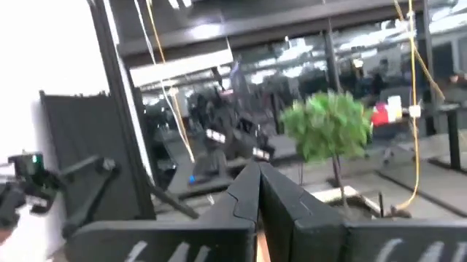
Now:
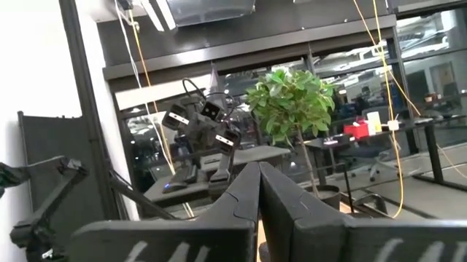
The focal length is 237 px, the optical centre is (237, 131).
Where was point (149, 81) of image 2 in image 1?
[163, 58]
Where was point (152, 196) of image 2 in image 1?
[178, 189]
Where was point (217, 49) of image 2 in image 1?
[232, 23]
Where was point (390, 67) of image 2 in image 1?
[415, 44]
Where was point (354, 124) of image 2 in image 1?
[373, 110]
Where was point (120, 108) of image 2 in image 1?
[135, 84]
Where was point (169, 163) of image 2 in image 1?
[184, 139]
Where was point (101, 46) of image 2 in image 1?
[114, 21]
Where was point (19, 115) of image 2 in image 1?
[41, 94]
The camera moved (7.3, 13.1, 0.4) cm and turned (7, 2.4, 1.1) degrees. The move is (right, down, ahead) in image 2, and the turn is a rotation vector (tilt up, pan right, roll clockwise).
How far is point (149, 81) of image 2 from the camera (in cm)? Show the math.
Same point in image 1: (163, 58)
Lens distortion: small
Without the rotation = (163, 58) rotated by (-7, -2.4, -1.1) degrees = (153, 89)
Shift in y = 89 - 81 = 8 px, too small to triangulate
Depth: about 387.3 cm
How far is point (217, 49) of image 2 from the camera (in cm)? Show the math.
Same point in image 1: (232, 23)
Lens distortion: small
Without the rotation = (232, 23) rotated by (-7, -2.4, -1.1) degrees = (221, 56)
Shift in y = 56 - 49 = 7 px, too small to triangulate
Depth: about 391.9 cm
